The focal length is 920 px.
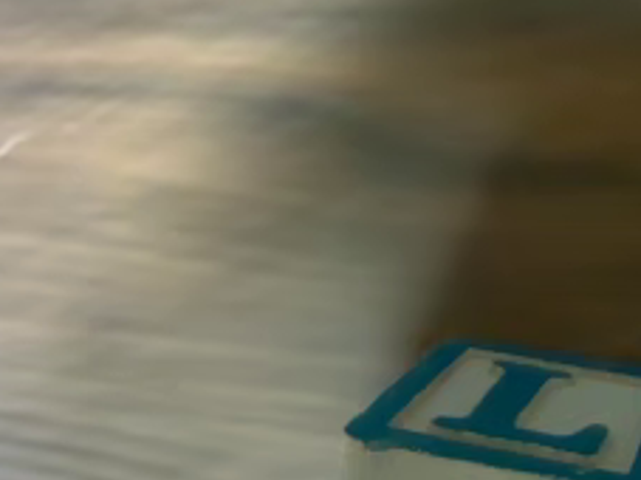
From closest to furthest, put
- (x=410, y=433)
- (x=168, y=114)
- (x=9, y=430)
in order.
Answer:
(x=410, y=433)
(x=168, y=114)
(x=9, y=430)

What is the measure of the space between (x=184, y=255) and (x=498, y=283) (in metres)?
0.041

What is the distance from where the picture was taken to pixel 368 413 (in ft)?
0.293

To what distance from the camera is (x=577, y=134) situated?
0.098 metres

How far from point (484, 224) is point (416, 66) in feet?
0.063

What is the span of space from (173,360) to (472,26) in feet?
0.194

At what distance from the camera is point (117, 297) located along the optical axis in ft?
0.423

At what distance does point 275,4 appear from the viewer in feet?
0.362

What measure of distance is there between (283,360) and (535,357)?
0.034 metres

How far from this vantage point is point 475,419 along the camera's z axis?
0.087 m

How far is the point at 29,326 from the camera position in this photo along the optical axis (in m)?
0.136

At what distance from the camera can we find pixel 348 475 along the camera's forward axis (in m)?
0.084

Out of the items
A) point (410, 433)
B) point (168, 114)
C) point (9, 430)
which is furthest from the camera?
point (9, 430)

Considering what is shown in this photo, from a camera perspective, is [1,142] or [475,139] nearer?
[475,139]

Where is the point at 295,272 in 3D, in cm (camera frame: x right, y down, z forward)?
(-0.3, 0.4, 11.6)

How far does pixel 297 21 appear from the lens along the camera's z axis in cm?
10.9

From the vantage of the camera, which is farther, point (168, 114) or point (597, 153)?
point (168, 114)

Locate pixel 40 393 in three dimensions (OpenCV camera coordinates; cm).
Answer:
(-3.7, 2.2, 13.7)

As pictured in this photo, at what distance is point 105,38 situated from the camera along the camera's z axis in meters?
0.121

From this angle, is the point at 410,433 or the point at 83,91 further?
the point at 83,91

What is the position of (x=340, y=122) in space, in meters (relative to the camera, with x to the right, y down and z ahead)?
(0.003, -0.014, 0.110)

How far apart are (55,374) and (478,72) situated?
0.240ft
